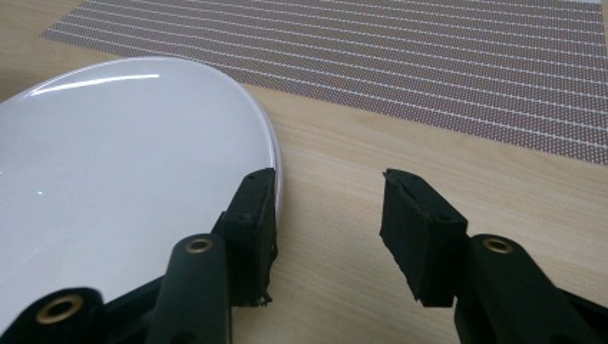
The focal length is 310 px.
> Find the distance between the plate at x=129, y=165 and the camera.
Around 18.5 centimetres.
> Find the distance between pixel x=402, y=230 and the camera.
Around 8.2 centimetres.
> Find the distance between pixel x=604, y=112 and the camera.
Around 17.6 centimetres.
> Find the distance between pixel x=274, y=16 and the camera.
Around 26.4 centimetres.
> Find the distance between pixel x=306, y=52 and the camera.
Around 23.4 centimetres.
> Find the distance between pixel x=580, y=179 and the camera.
Around 15.6 centimetres.
